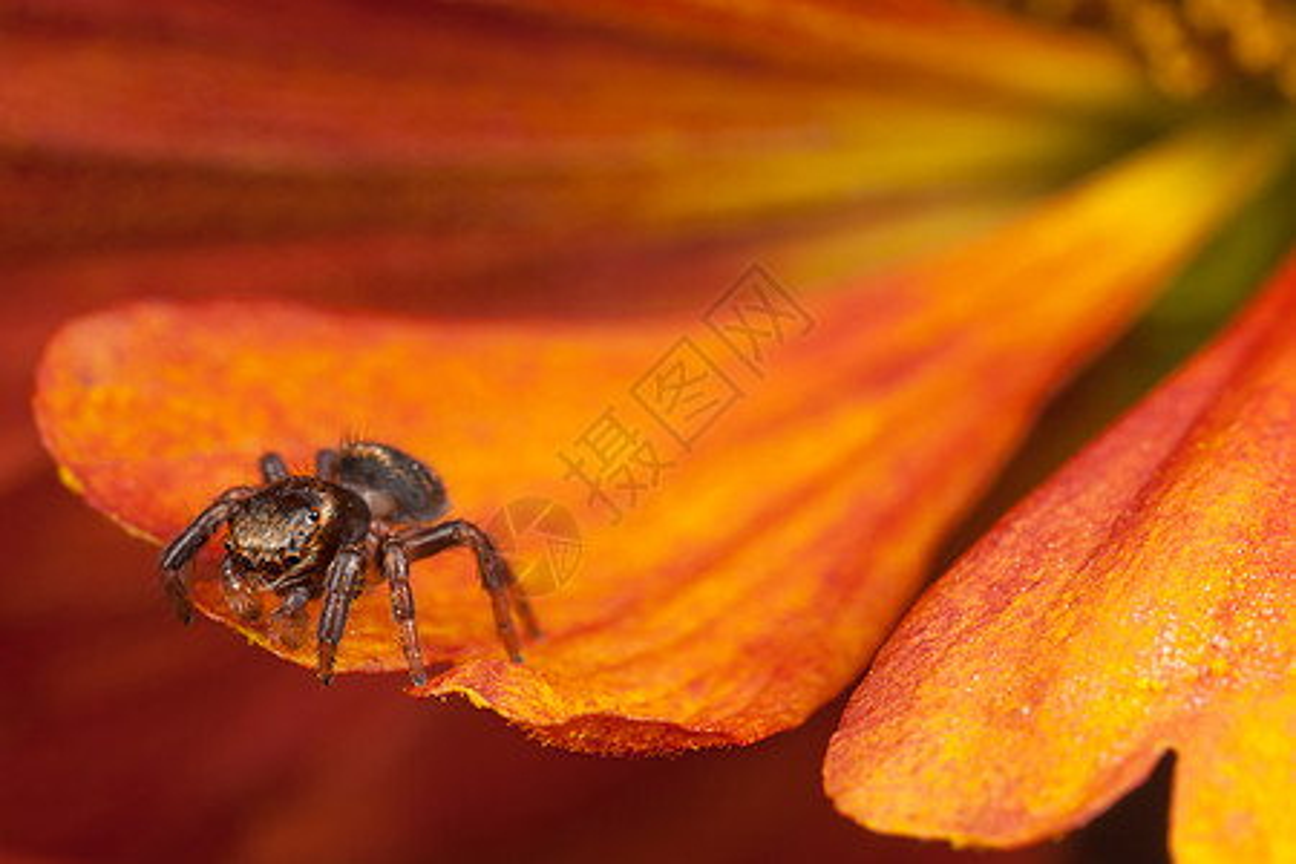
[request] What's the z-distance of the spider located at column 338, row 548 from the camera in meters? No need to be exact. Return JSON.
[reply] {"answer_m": 0.05}
